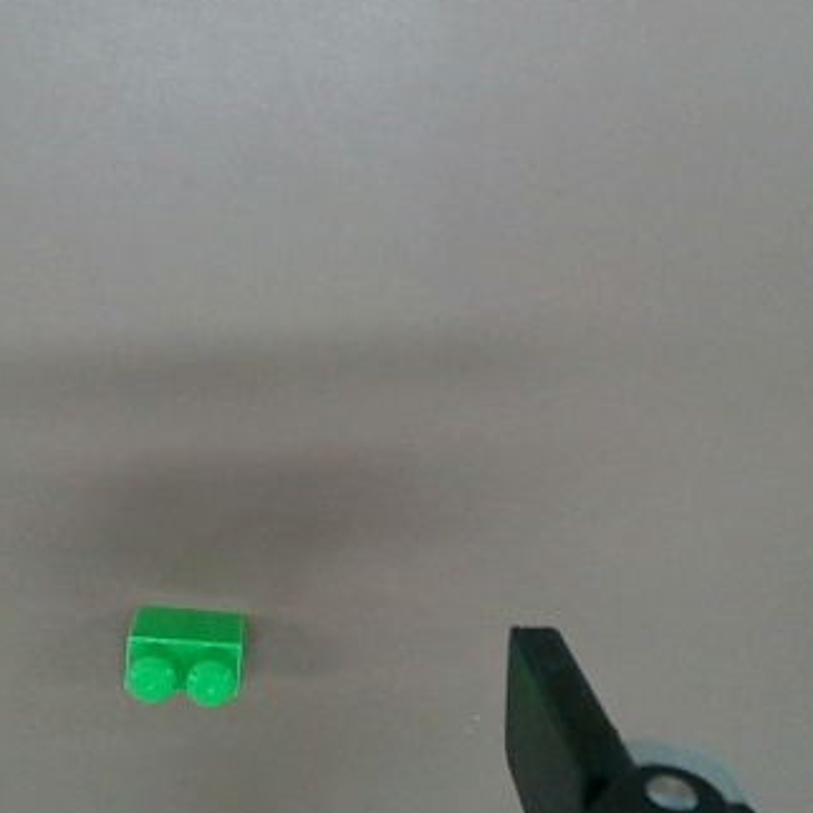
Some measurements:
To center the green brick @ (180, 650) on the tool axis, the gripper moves 4.7 cm to the left and 17.3 cm down.
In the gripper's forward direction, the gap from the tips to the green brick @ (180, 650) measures 35.2 cm.
